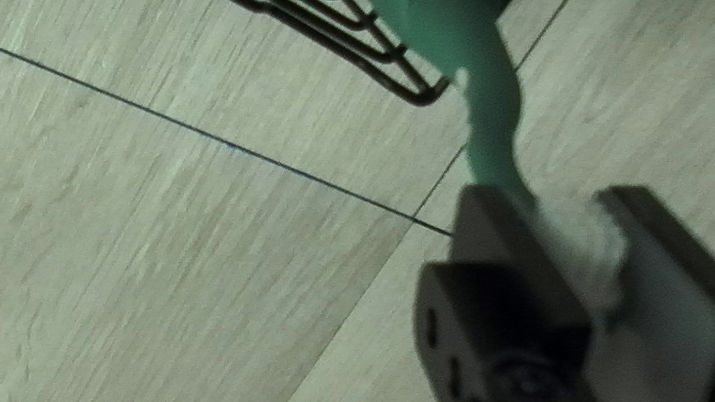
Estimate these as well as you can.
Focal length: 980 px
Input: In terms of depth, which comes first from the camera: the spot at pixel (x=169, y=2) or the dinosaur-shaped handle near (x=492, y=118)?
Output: That would be the dinosaur-shaped handle near (x=492, y=118).
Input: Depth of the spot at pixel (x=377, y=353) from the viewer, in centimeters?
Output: The depth is 45.6 centimeters.
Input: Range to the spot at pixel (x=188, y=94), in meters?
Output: About 0.365 meters.
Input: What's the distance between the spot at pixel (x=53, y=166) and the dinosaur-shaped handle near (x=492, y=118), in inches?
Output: Roughly 8.8 inches.
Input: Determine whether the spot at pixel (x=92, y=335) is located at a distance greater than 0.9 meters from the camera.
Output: no
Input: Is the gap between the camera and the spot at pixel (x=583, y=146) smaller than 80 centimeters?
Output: yes
